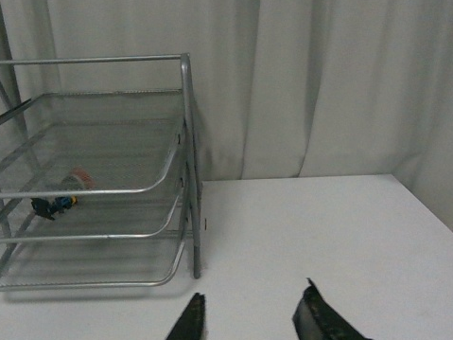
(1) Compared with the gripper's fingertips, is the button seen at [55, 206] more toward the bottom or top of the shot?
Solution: Top.
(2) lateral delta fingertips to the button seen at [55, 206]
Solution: 19.6 cm to the left.
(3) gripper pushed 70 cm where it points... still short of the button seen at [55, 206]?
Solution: No.
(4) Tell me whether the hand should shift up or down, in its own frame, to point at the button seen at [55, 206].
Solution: Down.
